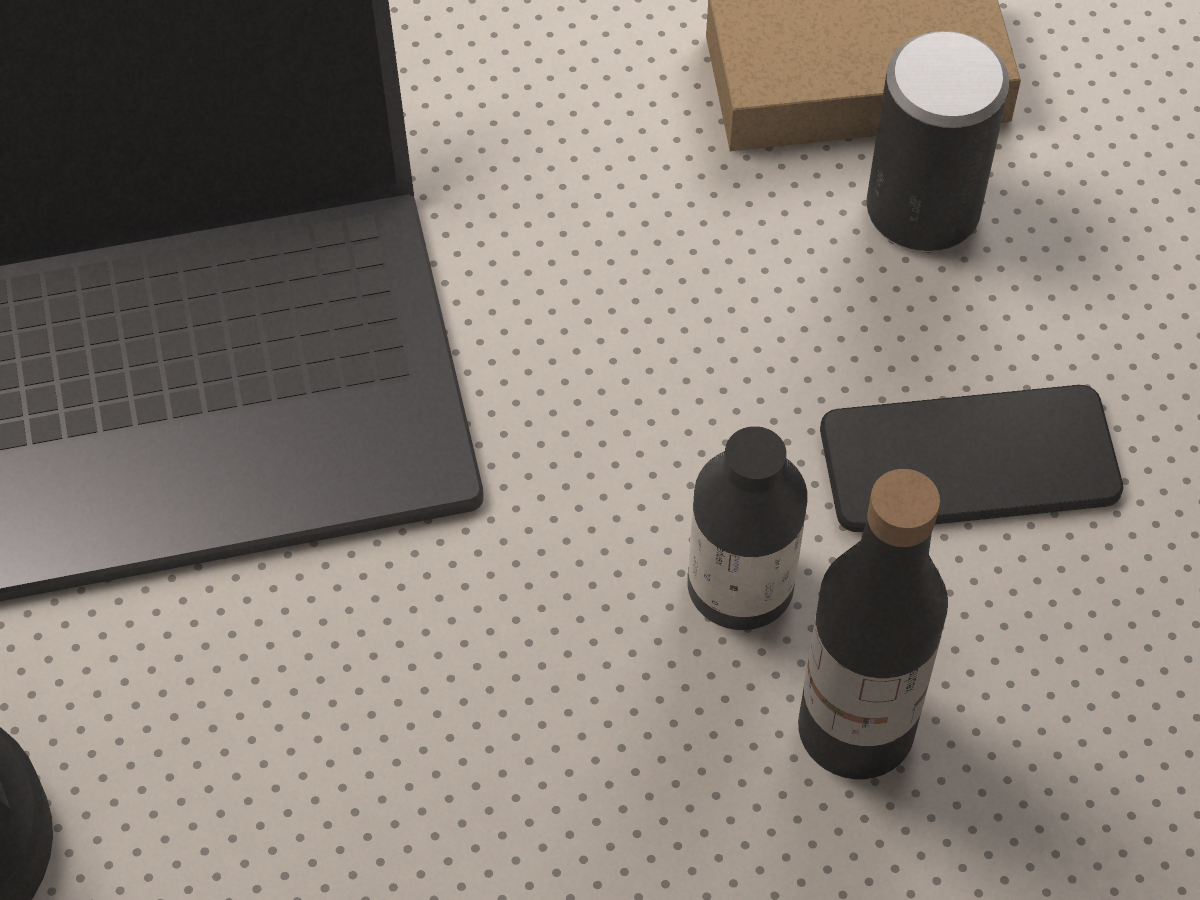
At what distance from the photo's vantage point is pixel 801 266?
149.0 cm

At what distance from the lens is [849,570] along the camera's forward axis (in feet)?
3.923

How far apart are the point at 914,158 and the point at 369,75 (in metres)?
0.302

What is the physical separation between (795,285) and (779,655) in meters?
0.235

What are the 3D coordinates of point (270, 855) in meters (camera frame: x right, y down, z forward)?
(-0.164, 0.201, 1.301)

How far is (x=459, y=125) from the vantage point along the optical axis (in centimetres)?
154.1

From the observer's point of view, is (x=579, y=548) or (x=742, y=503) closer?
(x=742, y=503)

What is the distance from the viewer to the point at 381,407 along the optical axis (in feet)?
4.673

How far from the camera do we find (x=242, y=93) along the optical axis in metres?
1.434

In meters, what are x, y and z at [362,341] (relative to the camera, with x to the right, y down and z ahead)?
(-0.131, -0.060, 1.445)

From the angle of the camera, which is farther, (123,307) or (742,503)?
(123,307)

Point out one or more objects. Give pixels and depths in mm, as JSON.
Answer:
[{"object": "bottle", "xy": [876, 635], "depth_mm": 1200}]

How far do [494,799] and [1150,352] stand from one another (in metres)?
0.451

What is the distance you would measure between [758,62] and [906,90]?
0.140 meters

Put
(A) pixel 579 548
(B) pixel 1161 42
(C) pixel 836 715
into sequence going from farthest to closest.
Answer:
1. (B) pixel 1161 42
2. (A) pixel 579 548
3. (C) pixel 836 715

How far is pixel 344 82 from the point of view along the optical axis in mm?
1443

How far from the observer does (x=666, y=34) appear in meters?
1.578

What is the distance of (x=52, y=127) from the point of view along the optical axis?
142.2 centimetres
